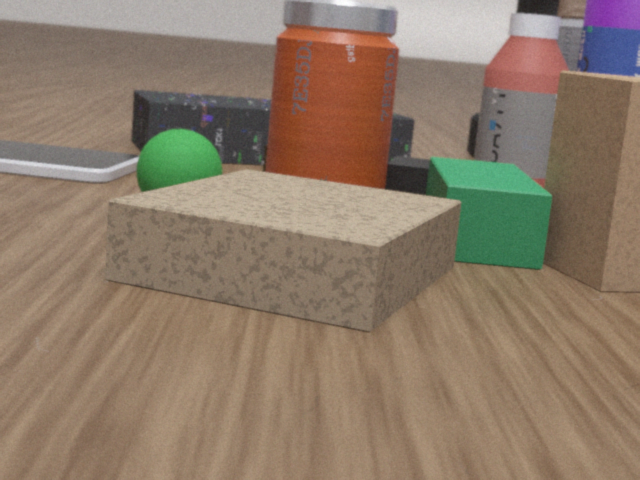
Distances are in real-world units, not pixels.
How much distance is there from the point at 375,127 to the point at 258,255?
18.9 centimetres

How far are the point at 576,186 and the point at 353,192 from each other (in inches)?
3.64

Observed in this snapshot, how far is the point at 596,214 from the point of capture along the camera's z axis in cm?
39.8

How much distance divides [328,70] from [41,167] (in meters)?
0.166

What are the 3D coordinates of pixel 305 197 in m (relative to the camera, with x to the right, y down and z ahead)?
(-0.005, -0.016, 0.378)

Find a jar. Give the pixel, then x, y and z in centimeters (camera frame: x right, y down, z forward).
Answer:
(333, 92), at (0.6, -7.1, 48.2)

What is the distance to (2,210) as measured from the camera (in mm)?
445

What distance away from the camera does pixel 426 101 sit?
59.63 inches

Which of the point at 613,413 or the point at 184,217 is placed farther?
the point at 184,217

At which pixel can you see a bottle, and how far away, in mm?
[521,96], 596 mm

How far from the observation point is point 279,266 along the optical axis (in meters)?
0.320

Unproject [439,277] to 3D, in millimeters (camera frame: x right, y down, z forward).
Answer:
(46, 15, 390)

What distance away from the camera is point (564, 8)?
0.685 meters

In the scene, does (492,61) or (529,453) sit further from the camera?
(492,61)

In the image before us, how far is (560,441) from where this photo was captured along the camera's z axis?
240 mm

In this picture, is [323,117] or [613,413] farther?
[323,117]

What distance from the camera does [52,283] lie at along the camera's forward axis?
0.336 metres

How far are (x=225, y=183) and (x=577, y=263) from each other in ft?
0.480

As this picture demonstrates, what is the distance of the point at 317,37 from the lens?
0.480 meters
